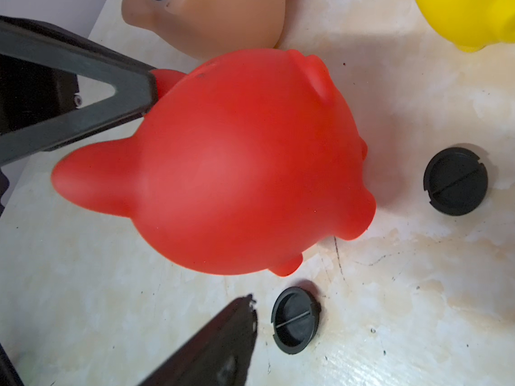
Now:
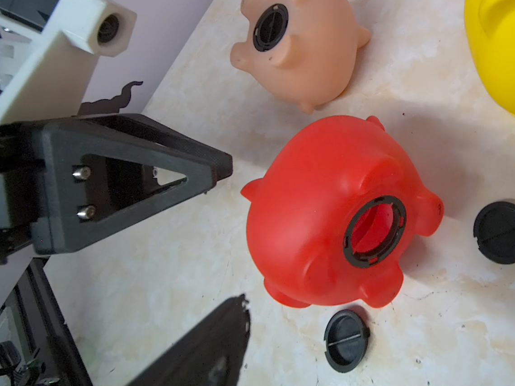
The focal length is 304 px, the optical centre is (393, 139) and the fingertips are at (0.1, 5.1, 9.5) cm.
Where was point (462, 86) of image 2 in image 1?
[406, 24]
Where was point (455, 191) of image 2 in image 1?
[402, 142]
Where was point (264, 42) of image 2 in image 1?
out of view
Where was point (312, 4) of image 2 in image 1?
out of view
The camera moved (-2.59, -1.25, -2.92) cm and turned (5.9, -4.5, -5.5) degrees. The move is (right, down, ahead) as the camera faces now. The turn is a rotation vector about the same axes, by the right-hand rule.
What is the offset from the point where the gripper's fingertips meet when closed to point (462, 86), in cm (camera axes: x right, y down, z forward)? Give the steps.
Same point in image 1: (406, 24)
Lens distortion: small, but non-square pixels can throw off triangulation
Estimated depth ≈ 27.0 cm
Right of the camera ≈ 6.1 cm
Down from the camera ≈ -4.4 cm
From the fingertips = (right, down, depth) − fingertips = (6.1, -4.4, 27.0) − (0.1, 5.1, 9.5) = (6.0, -9.5, 17.5) cm
Is that point where the fingertips would close? no
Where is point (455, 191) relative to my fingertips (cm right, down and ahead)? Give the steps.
Same point in image 1: (402, 142)
Lens distortion: small
Without the rotation = (402, 142) rotated by (-5.9, 4.5, 5.5) degrees = (424, 176)
Parallax in x = 424 − 455 = -31 px
Pixels from centre = 424 − 393 = 31 px
Depth = (focal length × move right − pixels from centre × move ahead) ÷ parallax = (304 × (-2.59) − 31 × (-2.92)) ÷ (-31) = (-787.36 − (-90.52)) ÷ (-31) = -696.84 ÷ (-31) = 22.5 cm
Right of the camera ≈ 4.6 cm
Down from the camera ≈ 3.6 cm
From the fingertips = (right, down, depth) − fingertips = (4.6, 3.6, 22.5) − (0.1, 5.1, 9.5) = (4.5, -1.5, 13.0) cm
Is that point where the fingertips would close? no
